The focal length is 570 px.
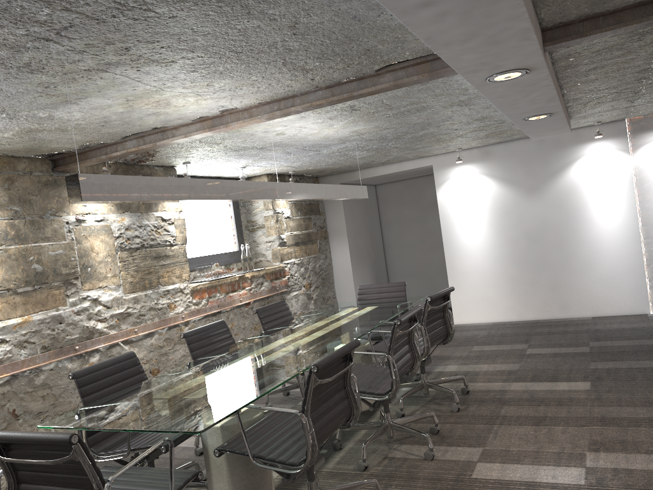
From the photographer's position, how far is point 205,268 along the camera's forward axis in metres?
5.45

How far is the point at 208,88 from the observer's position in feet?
9.08

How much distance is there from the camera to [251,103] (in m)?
3.19

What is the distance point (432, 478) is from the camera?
300cm

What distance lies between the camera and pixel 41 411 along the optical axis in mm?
3632

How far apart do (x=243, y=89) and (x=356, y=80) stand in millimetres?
594

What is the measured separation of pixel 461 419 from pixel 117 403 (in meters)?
2.26

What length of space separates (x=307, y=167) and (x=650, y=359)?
3.90m

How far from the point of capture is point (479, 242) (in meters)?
6.94

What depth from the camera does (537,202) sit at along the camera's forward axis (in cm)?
662

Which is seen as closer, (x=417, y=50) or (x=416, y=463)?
(x=417, y=50)

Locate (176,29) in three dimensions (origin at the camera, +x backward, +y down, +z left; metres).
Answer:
(-1.98, -0.76, 0.53)

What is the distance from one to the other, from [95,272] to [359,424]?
7.25ft

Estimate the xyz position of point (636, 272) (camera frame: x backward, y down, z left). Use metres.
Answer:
(-6.24, 0.31, -3.42)

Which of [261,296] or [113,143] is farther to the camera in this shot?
[261,296]

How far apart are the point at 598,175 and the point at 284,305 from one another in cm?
389

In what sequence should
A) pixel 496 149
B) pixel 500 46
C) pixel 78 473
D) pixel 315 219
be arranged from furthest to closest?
1. pixel 315 219
2. pixel 496 149
3. pixel 500 46
4. pixel 78 473

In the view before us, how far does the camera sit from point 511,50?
234 cm

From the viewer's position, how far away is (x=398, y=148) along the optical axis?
19.6ft

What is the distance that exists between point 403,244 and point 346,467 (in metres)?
5.75

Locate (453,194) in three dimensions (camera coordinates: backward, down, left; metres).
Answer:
(-7.03, -0.63, -1.57)

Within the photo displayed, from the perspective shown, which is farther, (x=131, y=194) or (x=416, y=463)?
(x=416, y=463)

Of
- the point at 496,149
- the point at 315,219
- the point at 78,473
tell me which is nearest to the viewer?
the point at 78,473
